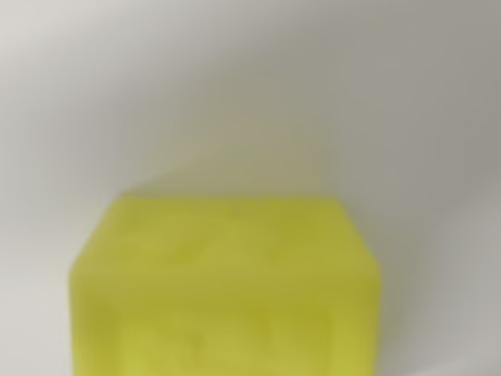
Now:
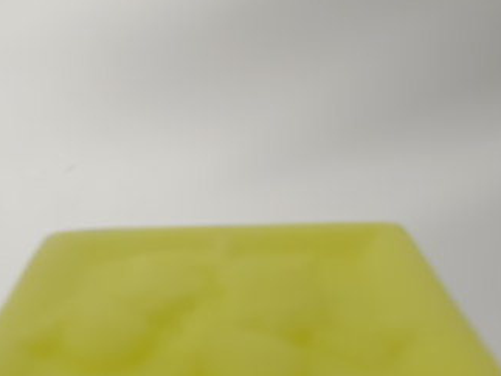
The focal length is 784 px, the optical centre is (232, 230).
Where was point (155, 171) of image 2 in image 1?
hidden
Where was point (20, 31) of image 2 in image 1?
out of view
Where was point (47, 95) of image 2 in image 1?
out of view
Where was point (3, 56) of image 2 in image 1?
out of view
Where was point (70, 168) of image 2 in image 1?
out of view
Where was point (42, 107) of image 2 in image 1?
out of view
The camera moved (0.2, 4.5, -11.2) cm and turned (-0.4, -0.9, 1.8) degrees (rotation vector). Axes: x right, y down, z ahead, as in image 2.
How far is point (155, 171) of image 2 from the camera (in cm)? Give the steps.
In image 1: hidden, so can't triangulate
Depth by eye ≈ 30.5 cm
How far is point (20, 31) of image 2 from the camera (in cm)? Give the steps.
In image 1: out of view, so can't triangulate
Depth by eye ≈ 29.1 cm
